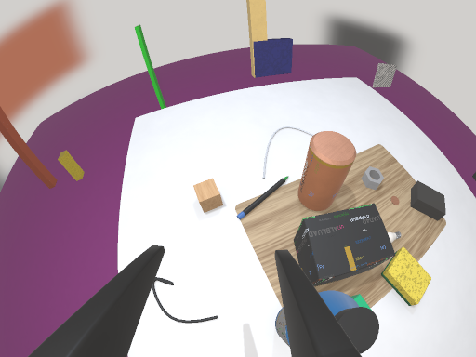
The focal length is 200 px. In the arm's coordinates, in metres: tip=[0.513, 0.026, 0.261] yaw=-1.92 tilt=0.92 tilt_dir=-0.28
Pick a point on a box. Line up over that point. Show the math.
Box: at (342, 244)
Spot straight below the gripper: (242, 290)
Error right in the picture ≈ 0.121 m
Error up in the picture ≈ 0.036 m
Picture right, in the arm's axes = (cos(yaw), sin(yaw)) = (cos(-1.92), sin(-1.92)) = (-0.342, -0.940)
Picture up, in the arm's axes = (-sin(yaw), cos(yaw)) = (0.940, -0.342)
Move = error right × picture right + error up × picture up = 0.121 × (-0.342, -0.940) + 0.036 × (0.940, -0.342) = (-0.008, -0.126) m
Goal = tip + move = (0.513, 0.026) + (-0.008, -0.126) = (0.505, -0.100) m
Length of the move = √((-0.008)² + (-0.126)²) = 0.126 m
Lined up before moving (within 0.02 m)? 0.126 ≥ 0.02, so no
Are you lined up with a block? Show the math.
Block: at (208, 195)
Spot straight below the gripper: (242, 290)
Error right in the picture ≈ -0.051 m
Error up in the picture ≈ 0.141 m
Picture right, in the arm's axes = (cos(yaw), sin(yaw)) = (cos(-1.92), sin(-1.92)) = (-0.342, -0.940)
Picture up, in the arm's axes = (-sin(yaw), cos(yaw)) = (0.940, -0.342)
Move = error right × picture right + error up × picture up = -0.051 × (-0.342, -0.940) + 0.141 × (0.940, -0.342) = (0.150, 0.000) m
Goal = tip + move = (0.513, 0.026) + (0.150, 0.000) = (0.663, 0.026) m
Length of the move = √(0.150² + 0.000²) = 0.150 m
Lined up (within 0.02 m)? 0.150 ≥ 0.02, so no
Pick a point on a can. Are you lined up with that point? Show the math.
Can: at (325, 169)
Spot straight below the gripper: (242, 290)
Error right in the picture ≈ 0.112 m
Error up in the picture ≈ 0.124 m
Picture right, in the arm's axes = (cos(yaw), sin(yaw)) = (cos(-1.92), sin(-1.92)) = (-0.342, -0.940)
Picture up, in the arm's axes = (-sin(yaw), cos(yaw)) = (0.940, -0.342)
Move = error right × picture right + error up × picture up = 0.112 × (-0.342, -0.940) + 0.124 × (0.940, -0.342) = (0.078, -0.148) m
Goal = tip + move = (0.513, 0.026) + (0.078, -0.148) = (0.591, -0.122) m
Length of the move = √(0.078² + (-0.148)²) = 0.167 m
Lined up (within 0.02 m)? 0.167 ≥ 0.02, so no
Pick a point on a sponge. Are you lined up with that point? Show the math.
Sponge: at (406, 277)
Spot straight below the gripper: (242, 290)
Error right in the picture ≈ 0.250 m
Error up in the picture ≈ -0.024 m (as if seen from straight overhead; perspective puts the point's pixel above the landing spot)
Picture right, in the arm's axes = (cos(yaw), sin(yaw)) = (cos(-1.92), sin(-1.92)) = (-0.342, -0.940)
Picture up, in the arm's axes = (-sin(yaw), cos(yaw)) = (0.940, -0.342)
Move = error right × picture right + error up × picture up = 0.250 × (-0.342, -0.940) + (-0.024) × (0.940, -0.342) = (-0.108, -0.227) m
Goal = tip + move = (0.513, 0.026) + (-0.108, -0.227) = (0.405, -0.201) m
Length of the move = √((-0.108)² + (-0.227)²) = 0.251 m
Lined up (within 0.02 m)? 0.251 ≥ 0.02, so no
